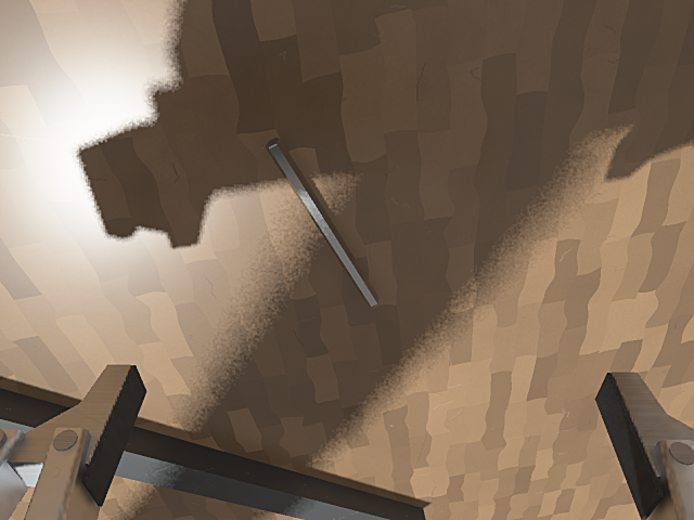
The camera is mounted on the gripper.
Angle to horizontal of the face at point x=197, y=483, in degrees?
Approximately 0 degrees.

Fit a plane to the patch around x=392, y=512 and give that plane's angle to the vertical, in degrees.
Approximately 0 degrees.

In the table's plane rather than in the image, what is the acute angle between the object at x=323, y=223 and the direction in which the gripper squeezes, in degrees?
Approximately 66 degrees.

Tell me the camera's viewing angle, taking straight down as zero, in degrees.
Approximately 40 degrees.

